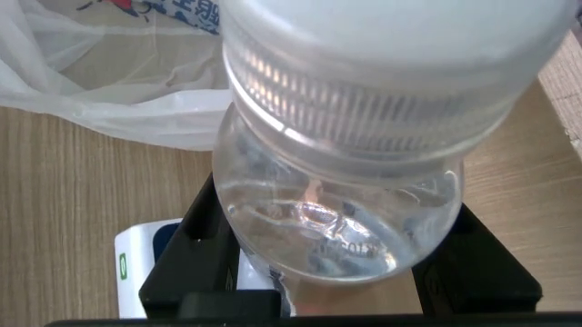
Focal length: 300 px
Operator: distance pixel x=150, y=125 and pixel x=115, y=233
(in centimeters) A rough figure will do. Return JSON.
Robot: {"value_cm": 9}
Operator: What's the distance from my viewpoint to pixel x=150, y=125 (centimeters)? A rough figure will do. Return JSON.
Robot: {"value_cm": 23}
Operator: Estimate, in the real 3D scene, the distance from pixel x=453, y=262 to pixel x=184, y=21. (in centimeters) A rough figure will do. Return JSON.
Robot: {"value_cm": 37}
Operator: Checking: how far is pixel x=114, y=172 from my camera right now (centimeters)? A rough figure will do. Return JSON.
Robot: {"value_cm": 25}
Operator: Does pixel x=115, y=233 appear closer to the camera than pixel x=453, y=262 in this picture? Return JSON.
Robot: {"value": false}
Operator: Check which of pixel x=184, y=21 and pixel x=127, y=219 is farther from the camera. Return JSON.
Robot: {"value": "pixel x=184, y=21"}
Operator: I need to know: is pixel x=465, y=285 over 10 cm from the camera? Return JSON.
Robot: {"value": false}
